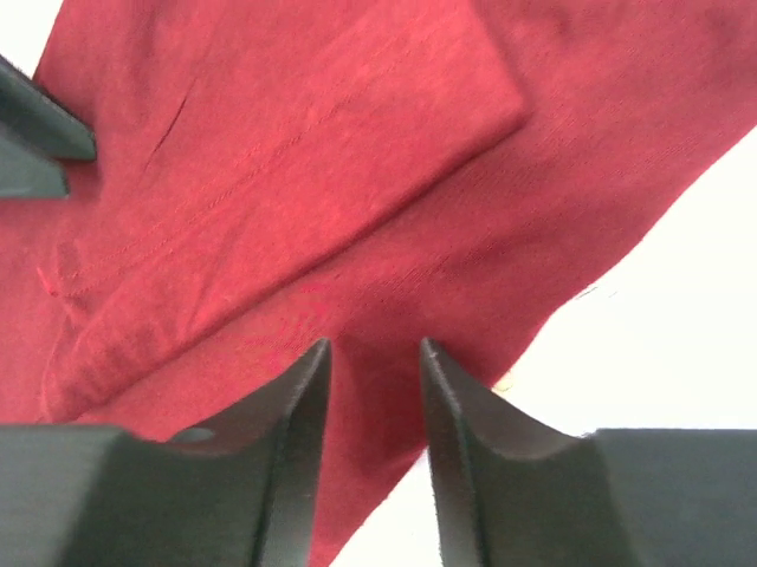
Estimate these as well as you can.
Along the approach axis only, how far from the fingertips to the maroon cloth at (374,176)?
4.6 cm
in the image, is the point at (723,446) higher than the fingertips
no
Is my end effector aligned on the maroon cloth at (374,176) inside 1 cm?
no
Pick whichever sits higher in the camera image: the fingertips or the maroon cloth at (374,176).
the maroon cloth at (374,176)
